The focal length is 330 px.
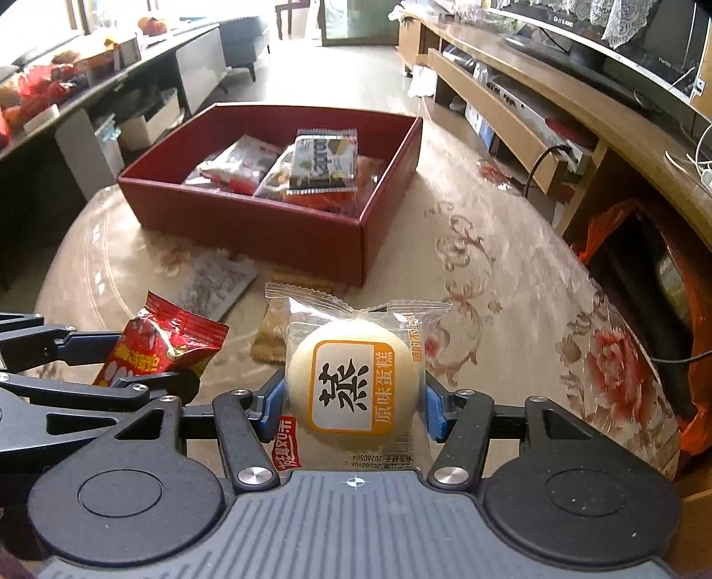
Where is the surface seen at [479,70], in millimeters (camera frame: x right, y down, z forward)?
(249, -465, 518)

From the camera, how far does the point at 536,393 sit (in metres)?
0.211

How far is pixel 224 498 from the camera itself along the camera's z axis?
4.9 cm

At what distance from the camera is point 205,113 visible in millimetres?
353

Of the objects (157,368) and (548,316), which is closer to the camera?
(157,368)

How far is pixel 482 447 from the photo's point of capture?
6.6cm

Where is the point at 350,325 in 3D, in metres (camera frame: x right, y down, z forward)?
(-0.002, 0.009, 0.122)

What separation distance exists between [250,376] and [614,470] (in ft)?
0.725

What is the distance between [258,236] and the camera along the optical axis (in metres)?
0.257

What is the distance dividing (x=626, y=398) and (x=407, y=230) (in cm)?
25.1

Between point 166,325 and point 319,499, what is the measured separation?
15.2cm

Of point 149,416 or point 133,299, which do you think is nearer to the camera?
point 149,416

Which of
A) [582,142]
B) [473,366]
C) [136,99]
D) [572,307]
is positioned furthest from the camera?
[136,99]

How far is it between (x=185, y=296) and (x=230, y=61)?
168.6cm

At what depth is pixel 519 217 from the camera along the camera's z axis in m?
0.313

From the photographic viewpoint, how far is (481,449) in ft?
0.212

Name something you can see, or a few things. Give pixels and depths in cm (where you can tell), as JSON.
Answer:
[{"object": "red box", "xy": [267, 232], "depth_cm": 24.8}, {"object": "red candy packet", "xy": [155, 347], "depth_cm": 15.4}, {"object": "orange bag", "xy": [623, 232], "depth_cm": 33.8}, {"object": "clear-wrapped steamed cake", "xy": [350, 383]}, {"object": "floral cloth", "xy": [511, 288], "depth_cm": 26.2}]

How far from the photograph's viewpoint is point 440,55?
684mm
